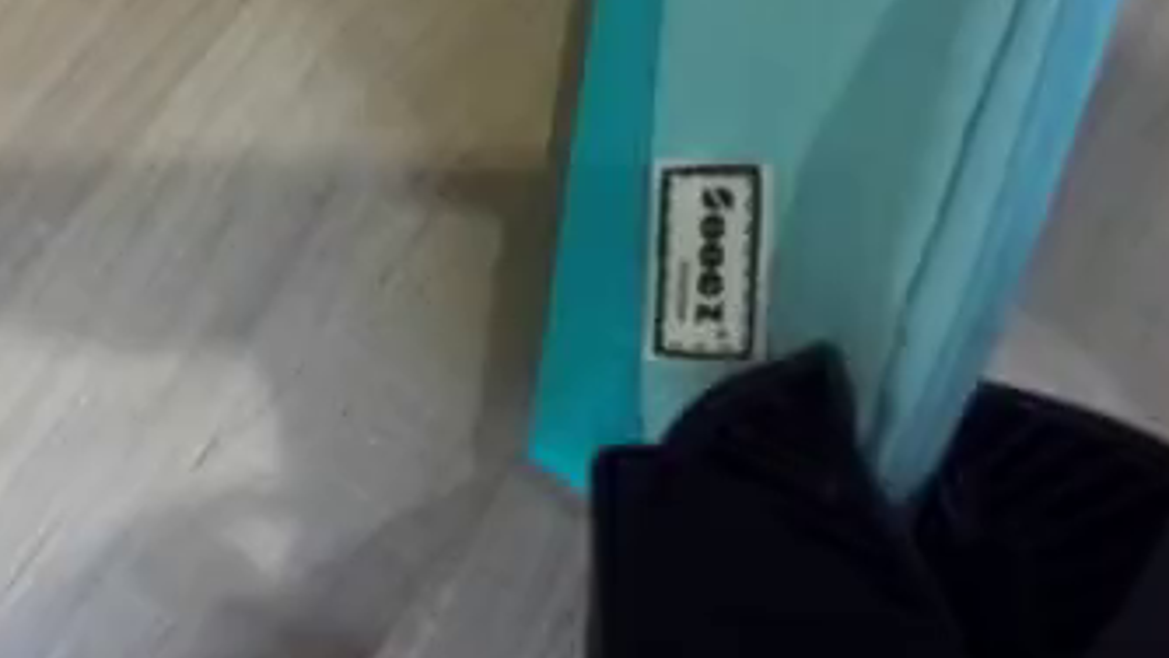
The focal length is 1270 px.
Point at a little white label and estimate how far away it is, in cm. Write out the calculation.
Position in the image: (708, 260)
Endpoints: (705, 358), (713, 166)
Size in pixels = √((713 − 705)² + (358 − 166)²) = 192 px
Real size ≈ 3.1 cm
Distance from the camera = focal length × real size ÷ size in pixels = 1270 × 3.1 ÷ 192 = 20.5 cm
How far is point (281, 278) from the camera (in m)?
0.237
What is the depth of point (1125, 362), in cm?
29.1
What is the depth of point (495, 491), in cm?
24.7
